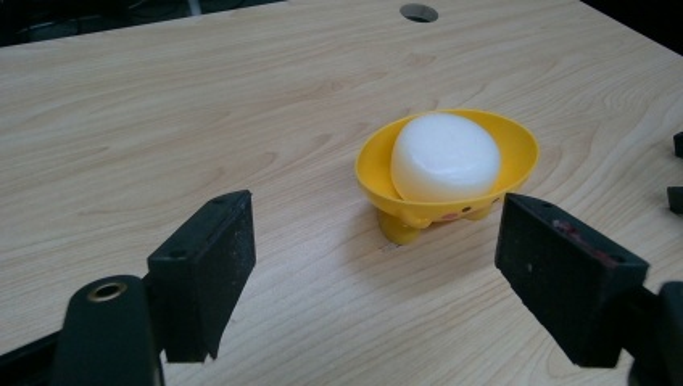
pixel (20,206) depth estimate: 0.237 m.
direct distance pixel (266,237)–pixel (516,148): 0.181 m.
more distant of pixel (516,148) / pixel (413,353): Pixel (516,148).
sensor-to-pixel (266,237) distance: 0.237 m.
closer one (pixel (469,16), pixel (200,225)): Pixel (200,225).
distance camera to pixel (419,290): 0.223 m.
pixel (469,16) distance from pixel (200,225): 0.483 m.
